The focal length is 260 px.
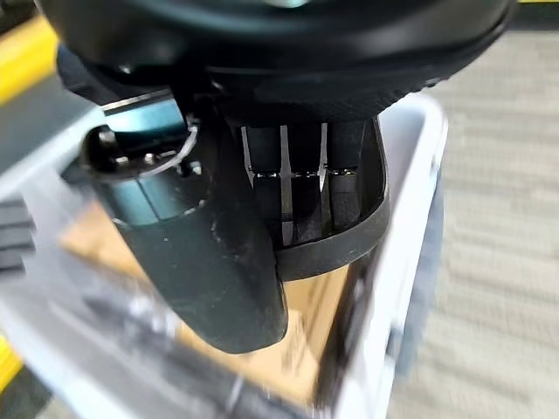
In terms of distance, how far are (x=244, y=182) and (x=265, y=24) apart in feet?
0.106

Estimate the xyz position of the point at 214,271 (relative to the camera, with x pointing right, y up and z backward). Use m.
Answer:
(-0.016, -0.013, -0.064)

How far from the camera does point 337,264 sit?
0.100 m

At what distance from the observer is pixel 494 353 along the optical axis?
1.693 feet

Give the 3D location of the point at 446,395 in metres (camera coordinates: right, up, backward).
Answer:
(0.313, -0.336, -0.490)

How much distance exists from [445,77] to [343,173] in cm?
6.0

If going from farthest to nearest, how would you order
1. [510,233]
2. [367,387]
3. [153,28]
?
[510,233], [367,387], [153,28]

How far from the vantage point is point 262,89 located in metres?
0.058

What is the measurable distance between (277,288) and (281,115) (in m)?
0.051

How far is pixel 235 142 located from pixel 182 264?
3.1 cm

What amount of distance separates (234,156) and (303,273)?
0.176 ft

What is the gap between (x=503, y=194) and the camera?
2.483ft

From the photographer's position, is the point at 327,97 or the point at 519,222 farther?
the point at 519,222

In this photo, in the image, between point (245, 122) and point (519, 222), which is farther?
point (519, 222)

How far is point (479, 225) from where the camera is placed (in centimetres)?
70.9

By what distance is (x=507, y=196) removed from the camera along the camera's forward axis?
2.451ft

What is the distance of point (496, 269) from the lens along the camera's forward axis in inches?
24.57

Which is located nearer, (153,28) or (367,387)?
(153,28)

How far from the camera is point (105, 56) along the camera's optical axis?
4.9 centimetres

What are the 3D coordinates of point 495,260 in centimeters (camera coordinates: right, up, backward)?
(52.4, -10.8, -63.9)

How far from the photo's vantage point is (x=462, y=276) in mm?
632

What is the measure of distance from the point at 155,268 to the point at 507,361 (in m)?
0.696

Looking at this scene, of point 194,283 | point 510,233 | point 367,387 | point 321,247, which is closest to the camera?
point 194,283
